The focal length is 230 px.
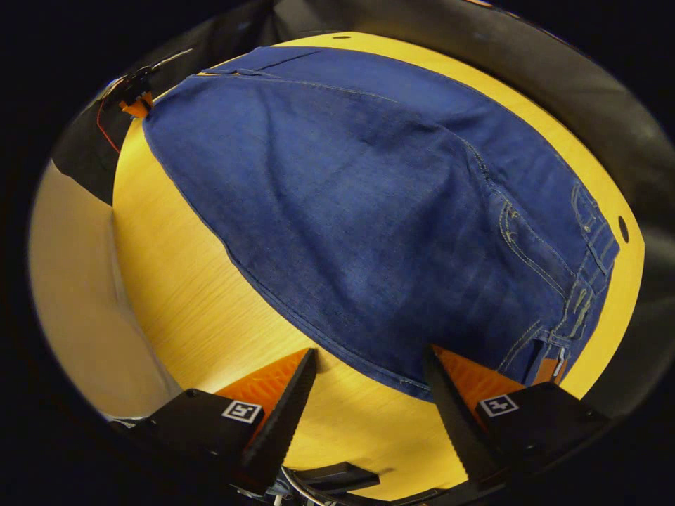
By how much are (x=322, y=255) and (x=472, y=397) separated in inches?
4.93

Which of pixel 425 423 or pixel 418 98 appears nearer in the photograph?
pixel 425 423

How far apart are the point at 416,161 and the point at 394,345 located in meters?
0.151

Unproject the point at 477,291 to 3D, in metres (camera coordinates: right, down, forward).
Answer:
(0.092, 0.029, 0.126)

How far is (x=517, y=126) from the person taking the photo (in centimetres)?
16.7

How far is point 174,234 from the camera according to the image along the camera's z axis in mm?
166

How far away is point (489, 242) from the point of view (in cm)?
13.2

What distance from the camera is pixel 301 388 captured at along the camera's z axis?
104 mm

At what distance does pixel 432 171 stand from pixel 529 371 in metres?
0.191

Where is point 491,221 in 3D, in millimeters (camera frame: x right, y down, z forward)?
(111, -28, 135)

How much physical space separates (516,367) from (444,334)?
0.070 m

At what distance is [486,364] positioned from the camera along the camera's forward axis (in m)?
0.109

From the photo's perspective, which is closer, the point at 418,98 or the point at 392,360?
the point at 392,360

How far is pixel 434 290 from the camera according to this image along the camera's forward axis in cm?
13.2

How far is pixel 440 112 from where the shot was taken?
0.172 m

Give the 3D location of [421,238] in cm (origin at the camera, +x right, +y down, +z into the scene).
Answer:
(5.5, -1.1, 14.1)

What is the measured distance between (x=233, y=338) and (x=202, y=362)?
0.158ft

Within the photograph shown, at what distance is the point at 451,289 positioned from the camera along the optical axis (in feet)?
0.427

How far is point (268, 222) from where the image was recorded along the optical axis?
0.504ft

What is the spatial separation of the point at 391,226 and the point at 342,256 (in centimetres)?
4.0
